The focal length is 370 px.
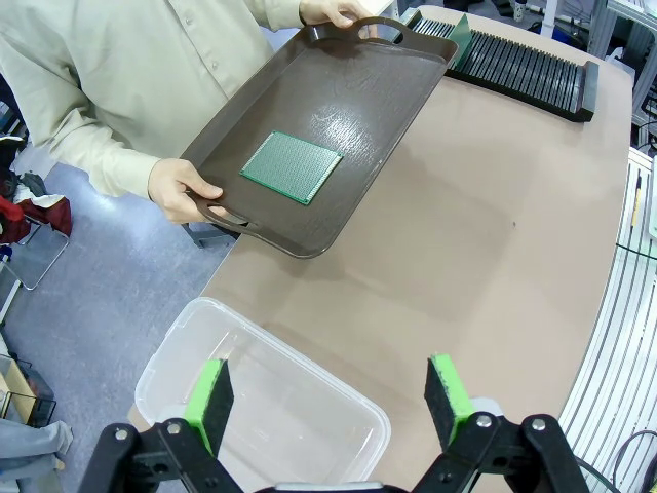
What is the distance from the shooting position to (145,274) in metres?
1.712

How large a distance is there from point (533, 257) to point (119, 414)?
175.8 cm

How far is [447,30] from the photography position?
2.407 feet

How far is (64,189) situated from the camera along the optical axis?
2177mm

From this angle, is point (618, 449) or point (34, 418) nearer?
point (618, 449)

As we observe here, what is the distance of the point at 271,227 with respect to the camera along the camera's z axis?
452mm

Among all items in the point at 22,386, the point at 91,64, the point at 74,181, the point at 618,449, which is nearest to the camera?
the point at 91,64

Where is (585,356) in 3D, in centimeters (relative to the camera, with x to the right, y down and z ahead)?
(47.0, 19.2, 54.6)

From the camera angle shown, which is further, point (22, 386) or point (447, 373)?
point (22, 386)

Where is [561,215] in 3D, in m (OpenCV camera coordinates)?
(0.386, -0.061, 0.532)

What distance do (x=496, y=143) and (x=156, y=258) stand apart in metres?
1.639

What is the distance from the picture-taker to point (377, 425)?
0.394m

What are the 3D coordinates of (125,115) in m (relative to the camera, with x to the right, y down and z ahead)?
(-0.323, -0.217, 0.504)

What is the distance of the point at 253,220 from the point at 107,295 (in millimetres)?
1671

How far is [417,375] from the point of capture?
0.490m

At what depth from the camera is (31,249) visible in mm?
2039

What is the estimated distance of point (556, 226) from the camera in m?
0.526

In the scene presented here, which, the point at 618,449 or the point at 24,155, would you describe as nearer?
the point at 618,449

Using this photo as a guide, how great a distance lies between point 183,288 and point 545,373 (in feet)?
5.054

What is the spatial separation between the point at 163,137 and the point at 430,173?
18.16 inches

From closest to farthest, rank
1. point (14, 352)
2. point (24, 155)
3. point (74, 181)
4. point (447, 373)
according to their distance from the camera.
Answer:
point (447, 373), point (14, 352), point (74, 181), point (24, 155)

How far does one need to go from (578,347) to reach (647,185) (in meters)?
0.520

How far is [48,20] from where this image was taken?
33.2 centimetres
